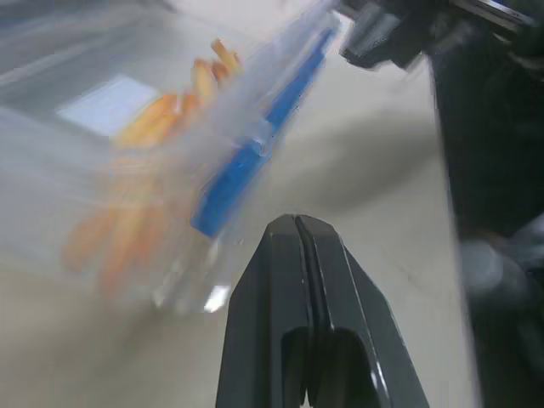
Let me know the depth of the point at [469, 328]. Looks like 175 mm.
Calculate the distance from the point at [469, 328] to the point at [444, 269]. I'd say 35 mm.
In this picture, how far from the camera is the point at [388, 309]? 63 mm.
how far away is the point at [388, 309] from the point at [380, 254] 134 mm
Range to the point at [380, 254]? Its depth is about 191 mm.
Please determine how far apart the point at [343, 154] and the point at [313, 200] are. Just about 59 mm.
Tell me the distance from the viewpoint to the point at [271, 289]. Around 62 mm.
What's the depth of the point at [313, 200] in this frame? The point at [313, 200] sits about 205 mm away.
